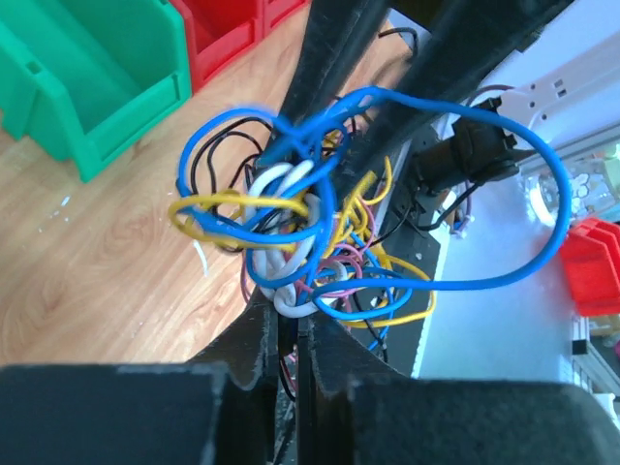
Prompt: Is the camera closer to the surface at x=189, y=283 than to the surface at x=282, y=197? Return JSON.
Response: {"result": false}

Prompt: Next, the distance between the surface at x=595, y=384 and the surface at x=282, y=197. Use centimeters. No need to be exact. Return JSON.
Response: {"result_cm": 91}

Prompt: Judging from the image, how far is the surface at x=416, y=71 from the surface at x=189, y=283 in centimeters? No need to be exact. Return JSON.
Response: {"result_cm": 27}

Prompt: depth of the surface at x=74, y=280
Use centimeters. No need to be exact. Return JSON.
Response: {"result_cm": 27}

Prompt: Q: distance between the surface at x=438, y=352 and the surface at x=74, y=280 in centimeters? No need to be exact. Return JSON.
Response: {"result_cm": 40}

